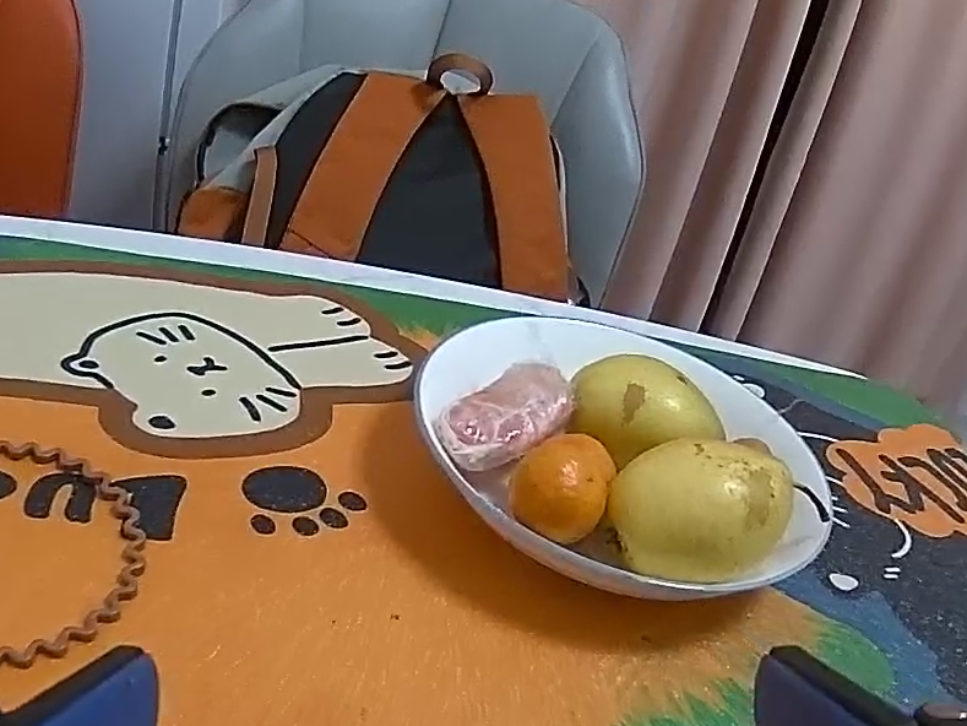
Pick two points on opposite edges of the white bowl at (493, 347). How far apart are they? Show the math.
Real size ~ 20.1 cm
Edge pixels: (420, 368), (819, 552)
Apparent size = sqrt((819 - 420)**2 + (552 - 368)**2) = 439 px
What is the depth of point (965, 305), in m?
1.88
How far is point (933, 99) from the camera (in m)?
1.55
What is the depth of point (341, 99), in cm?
82.3
